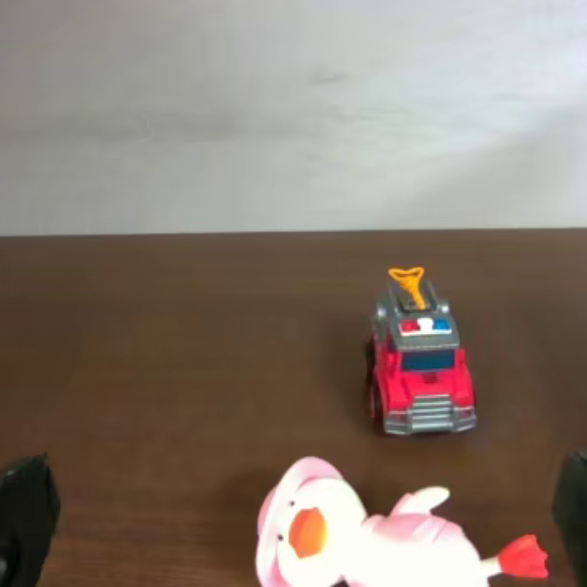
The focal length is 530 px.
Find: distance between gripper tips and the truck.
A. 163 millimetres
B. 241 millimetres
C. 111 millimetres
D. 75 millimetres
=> B
